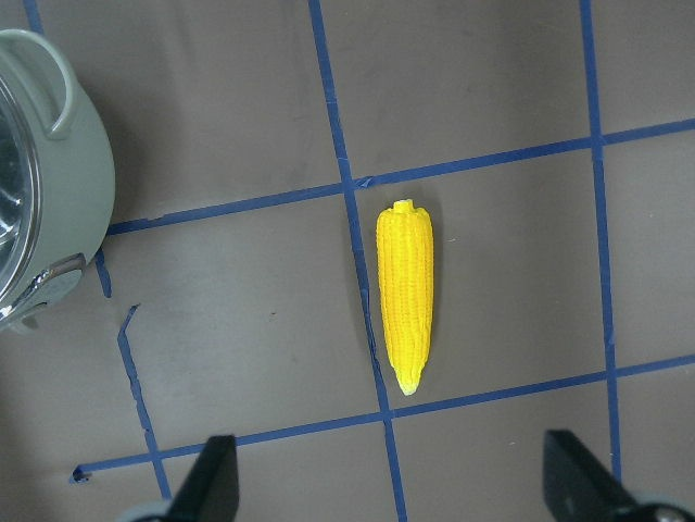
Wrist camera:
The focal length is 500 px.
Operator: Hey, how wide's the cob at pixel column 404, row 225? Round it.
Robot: 2 in
